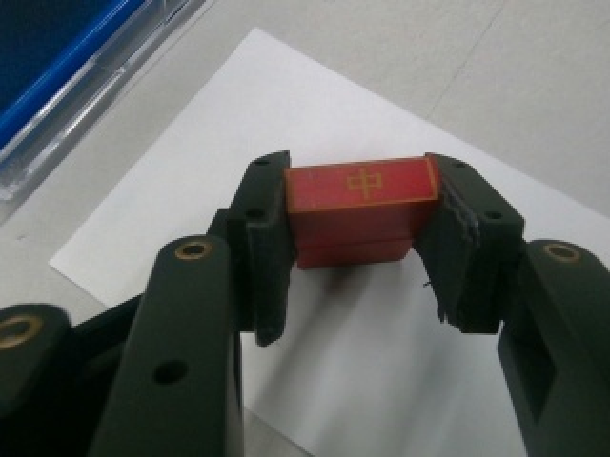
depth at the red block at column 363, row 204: 8 centimeters
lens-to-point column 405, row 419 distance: 11 centimeters
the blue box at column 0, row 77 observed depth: 13 centimeters
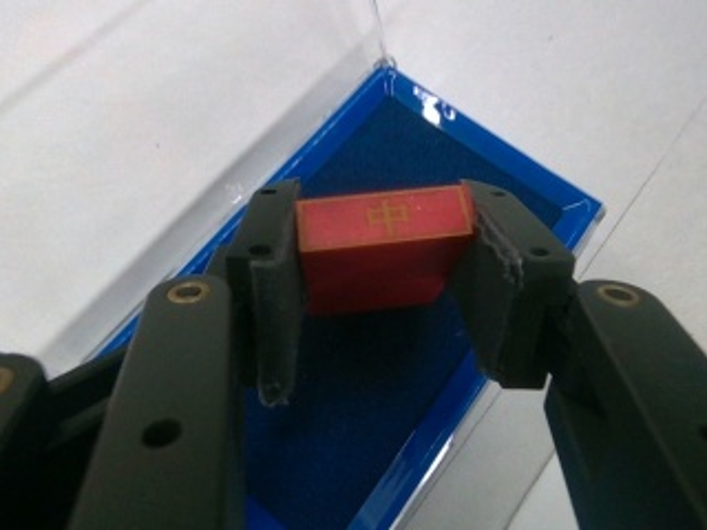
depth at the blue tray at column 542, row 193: 15 centimeters
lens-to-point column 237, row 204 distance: 16 centimeters
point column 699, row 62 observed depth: 19 centimeters
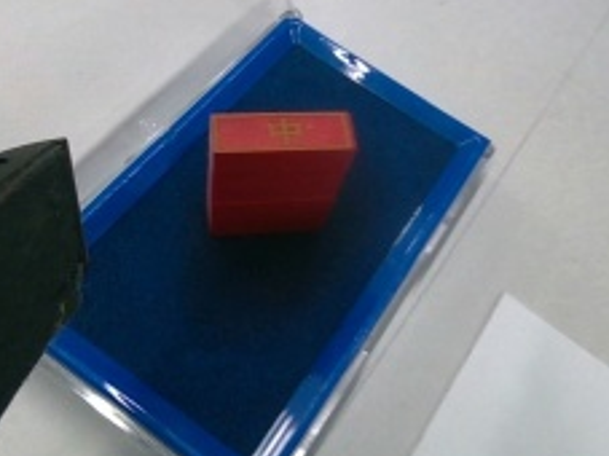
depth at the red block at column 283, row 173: 14 centimeters
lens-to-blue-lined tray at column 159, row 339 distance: 15 centimeters
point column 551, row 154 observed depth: 21 centimeters
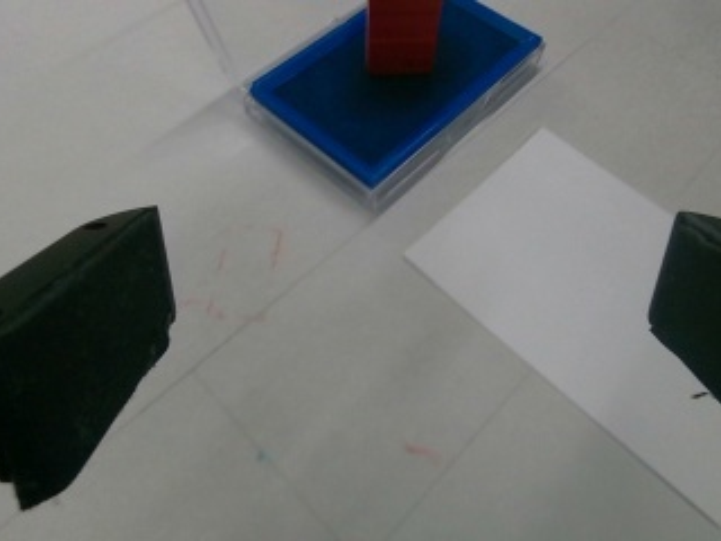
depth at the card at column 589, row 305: 20 centimeters
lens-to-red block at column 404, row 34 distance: 22 centimeters
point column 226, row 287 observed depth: 20 centimeters
